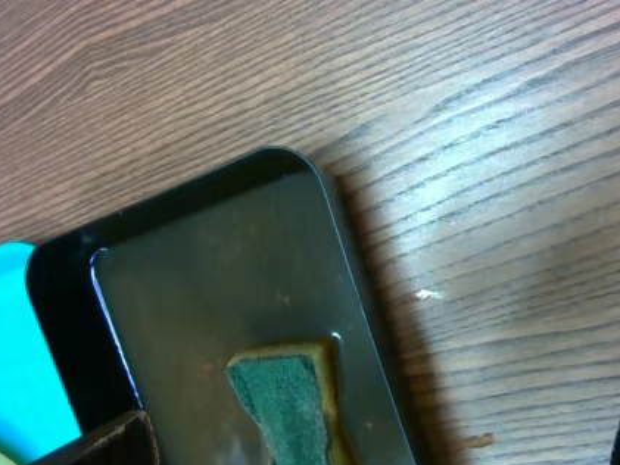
Q1. Is the sponge near (283, 375) within 4 cm of the gripper's line of approach?
A1. nope

Q2. Teleop check — nudging the hand 8 cm forward, would it still be short of the black tray near (217, 270)?
A2. yep

Q3. Does the hand's line of travel pass the black tray near (217, 270) at a distance of 4 cm or less?
A3. nope

